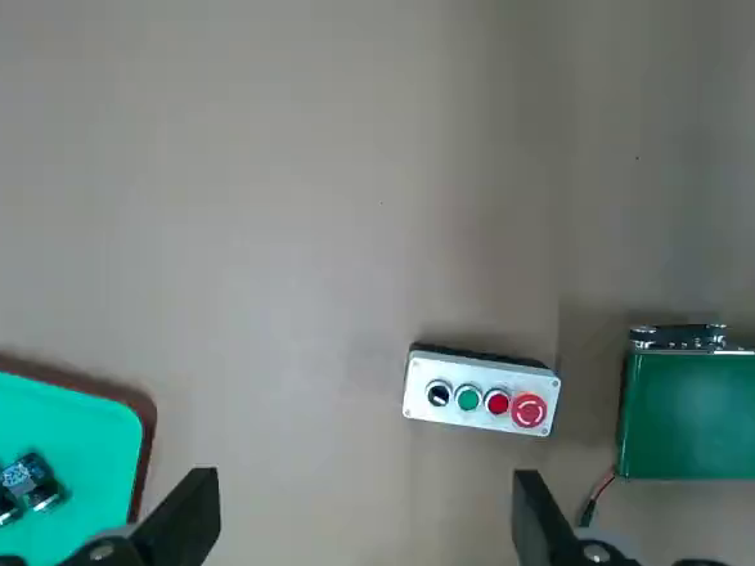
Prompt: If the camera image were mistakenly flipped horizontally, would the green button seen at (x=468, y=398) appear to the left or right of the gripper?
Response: left

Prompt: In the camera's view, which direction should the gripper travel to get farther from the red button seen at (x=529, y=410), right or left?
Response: left

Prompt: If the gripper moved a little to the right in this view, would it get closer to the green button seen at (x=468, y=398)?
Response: yes

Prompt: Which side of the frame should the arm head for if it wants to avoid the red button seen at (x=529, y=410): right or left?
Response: left

